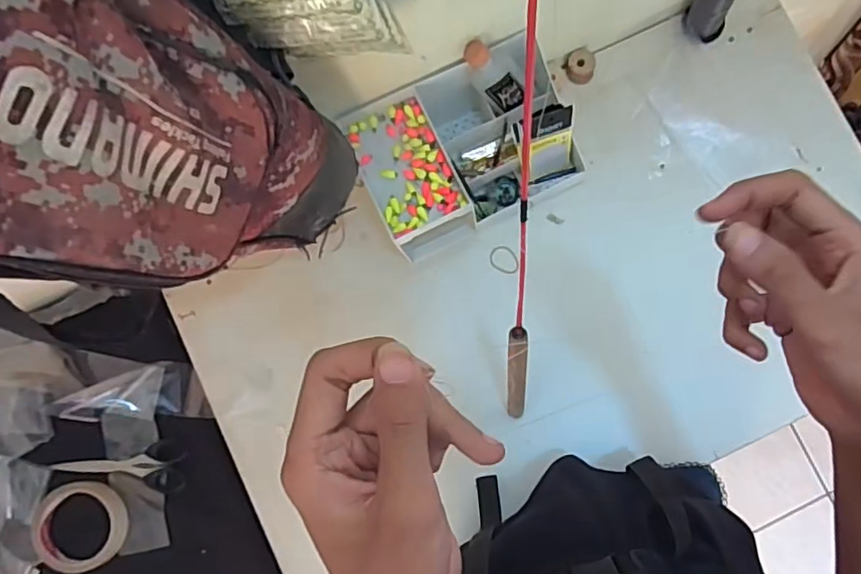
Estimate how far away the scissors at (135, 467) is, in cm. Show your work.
Edge pixels: (49, 466), (175, 489)
Real span across the view: about 14.4 cm
Span in the image = sqrt((175 - 49)^2 + (489 - 466)^2) = 128 px
Focal length: about 590 px
Distance = focal length * real span / span in the image = 590 * 14.4 / 128 = 66.4 cm
